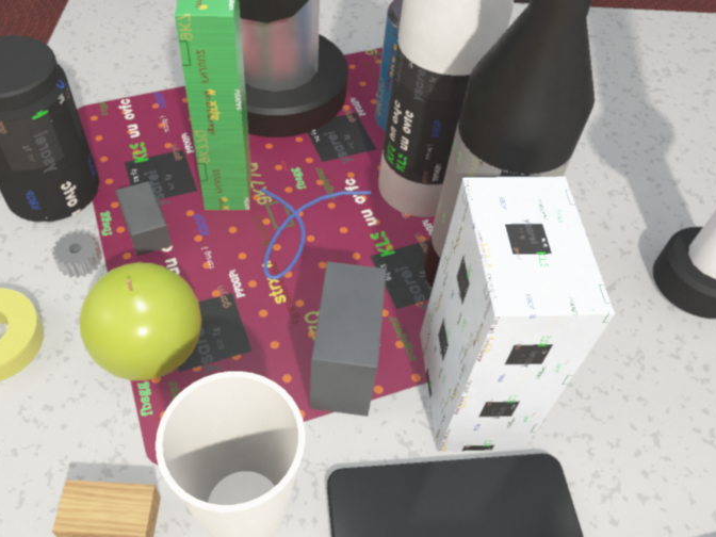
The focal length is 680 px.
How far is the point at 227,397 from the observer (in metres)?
0.384

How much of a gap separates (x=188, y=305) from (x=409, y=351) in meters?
0.170

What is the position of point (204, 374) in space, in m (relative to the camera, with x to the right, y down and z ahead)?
(-0.113, 0.078, 0.494)

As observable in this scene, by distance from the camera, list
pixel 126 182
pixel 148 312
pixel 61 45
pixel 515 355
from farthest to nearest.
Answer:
pixel 61 45
pixel 126 182
pixel 148 312
pixel 515 355

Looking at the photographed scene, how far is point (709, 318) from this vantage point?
0.554 metres

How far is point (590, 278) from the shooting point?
13.99 inches

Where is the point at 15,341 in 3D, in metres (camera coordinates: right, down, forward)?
(-0.247, 0.053, 0.478)

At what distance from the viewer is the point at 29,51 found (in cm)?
49.3

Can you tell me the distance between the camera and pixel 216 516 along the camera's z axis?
13.21 inches

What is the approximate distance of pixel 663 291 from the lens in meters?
0.565

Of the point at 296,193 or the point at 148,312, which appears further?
the point at 296,193

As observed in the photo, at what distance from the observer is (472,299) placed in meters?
0.378

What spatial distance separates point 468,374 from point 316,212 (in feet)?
0.837

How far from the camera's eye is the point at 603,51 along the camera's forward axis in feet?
2.537

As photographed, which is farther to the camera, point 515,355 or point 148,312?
point 148,312

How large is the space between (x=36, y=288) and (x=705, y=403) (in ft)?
1.693

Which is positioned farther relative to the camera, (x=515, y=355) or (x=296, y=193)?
(x=296, y=193)

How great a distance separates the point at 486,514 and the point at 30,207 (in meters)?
0.421

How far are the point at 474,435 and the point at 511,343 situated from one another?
0.117 meters

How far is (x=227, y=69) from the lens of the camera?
477mm

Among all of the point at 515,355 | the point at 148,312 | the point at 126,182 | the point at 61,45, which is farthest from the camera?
the point at 61,45

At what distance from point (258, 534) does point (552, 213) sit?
245 millimetres

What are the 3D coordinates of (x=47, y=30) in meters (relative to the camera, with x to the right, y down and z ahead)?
(-0.894, -0.686, 1.918)
